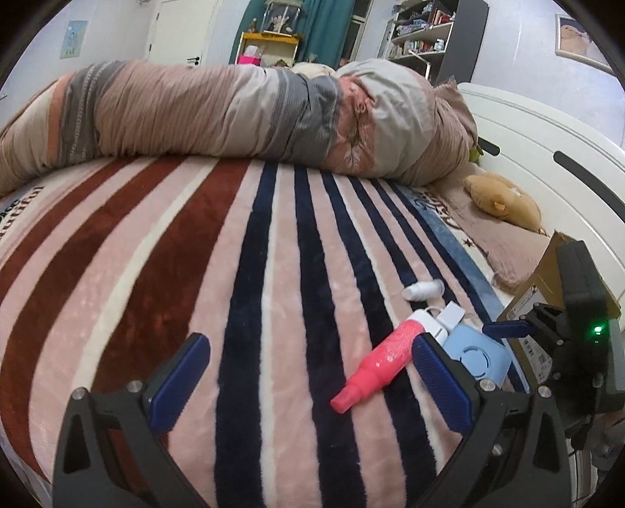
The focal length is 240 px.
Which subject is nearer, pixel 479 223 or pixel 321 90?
pixel 321 90

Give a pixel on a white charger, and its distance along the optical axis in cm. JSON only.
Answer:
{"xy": [451, 314], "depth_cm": 26.4}

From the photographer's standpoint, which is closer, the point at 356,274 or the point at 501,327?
the point at 501,327

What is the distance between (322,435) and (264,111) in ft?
1.753

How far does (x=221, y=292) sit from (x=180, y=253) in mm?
76

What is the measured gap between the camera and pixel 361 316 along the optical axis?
0.800 feet

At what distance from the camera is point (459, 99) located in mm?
512

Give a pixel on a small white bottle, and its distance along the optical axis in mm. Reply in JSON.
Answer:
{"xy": [424, 290], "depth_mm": 278}

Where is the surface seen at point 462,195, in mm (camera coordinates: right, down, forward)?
(442, -201, 580)

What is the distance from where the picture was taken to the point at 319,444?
0.137 m

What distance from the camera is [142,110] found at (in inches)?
12.63

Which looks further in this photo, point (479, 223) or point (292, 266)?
point (479, 223)

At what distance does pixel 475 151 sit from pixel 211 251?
3.288ft

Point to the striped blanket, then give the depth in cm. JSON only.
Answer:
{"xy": [195, 249], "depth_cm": 25.3}

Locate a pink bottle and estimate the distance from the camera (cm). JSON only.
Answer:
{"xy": [375, 362], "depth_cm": 17.8}

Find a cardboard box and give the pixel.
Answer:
(534, 289)

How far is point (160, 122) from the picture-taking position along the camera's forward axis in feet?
1.165

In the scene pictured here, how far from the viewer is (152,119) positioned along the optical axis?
34.2cm

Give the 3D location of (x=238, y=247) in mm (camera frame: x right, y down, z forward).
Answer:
(-87, -21, 278)

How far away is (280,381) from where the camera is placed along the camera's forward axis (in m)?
0.170

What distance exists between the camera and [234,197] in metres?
0.369

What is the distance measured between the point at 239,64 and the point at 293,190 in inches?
14.47
